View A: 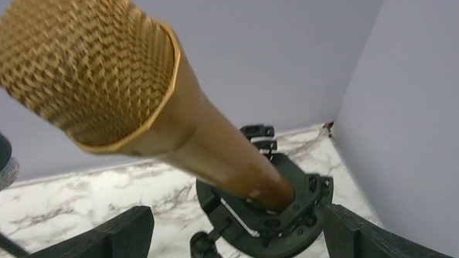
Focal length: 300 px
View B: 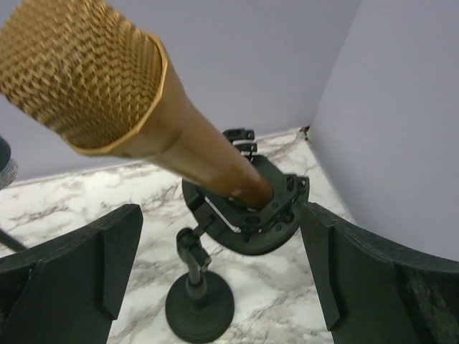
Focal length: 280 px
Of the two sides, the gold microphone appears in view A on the left.
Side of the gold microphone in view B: left.
